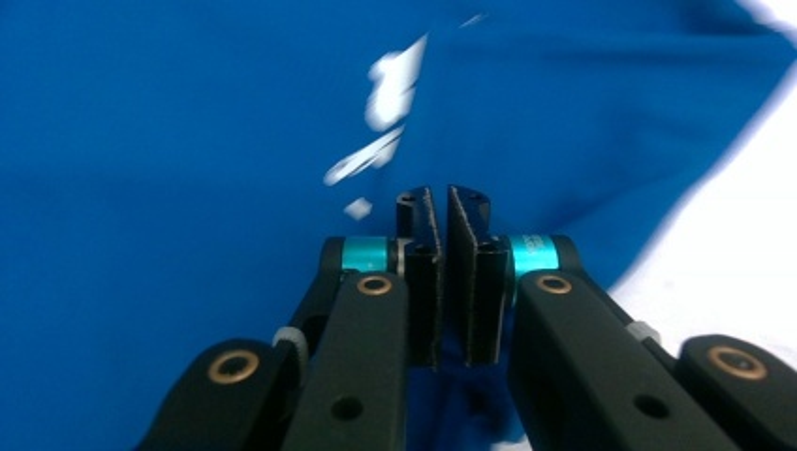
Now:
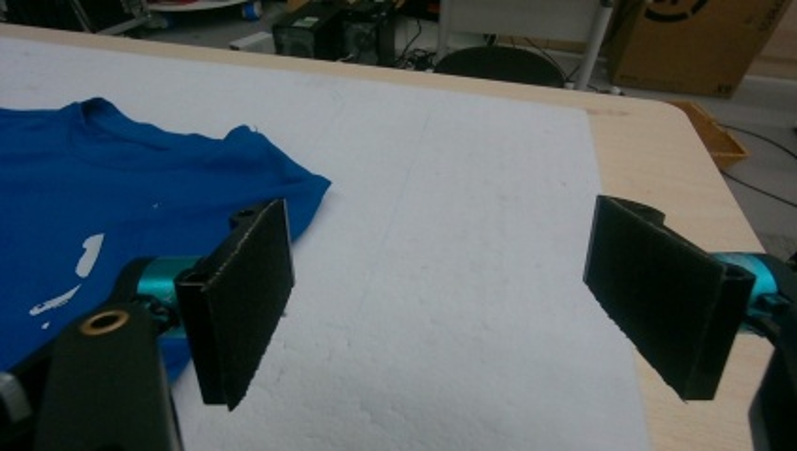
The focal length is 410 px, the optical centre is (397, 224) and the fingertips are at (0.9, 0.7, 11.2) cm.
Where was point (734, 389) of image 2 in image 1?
out of view
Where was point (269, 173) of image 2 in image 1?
[671, 7]
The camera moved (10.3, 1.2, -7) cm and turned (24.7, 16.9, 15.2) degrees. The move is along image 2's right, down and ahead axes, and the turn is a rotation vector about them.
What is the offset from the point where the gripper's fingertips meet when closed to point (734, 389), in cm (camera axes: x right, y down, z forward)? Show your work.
Match in image 1: out of view, so can't triangulate
Depth ≈ 17.3 cm
Right of the camera = (x - centre x) * depth / focal length = (734 - 397) * 17.3 / 410 = 14.2 cm
Down from the camera = (y - centre y) * depth / focal length = (389 - 224) * 17.3 / 410 = 7.0 cm
From the fingertips = (right, down, depth) - fingertips = (14.2, 7.0, 17.3) - (0.9, 0.7, 11.2) = (13.3, 6.3, 6.1) cm
If I closed now, would that point be between the fingertips? no
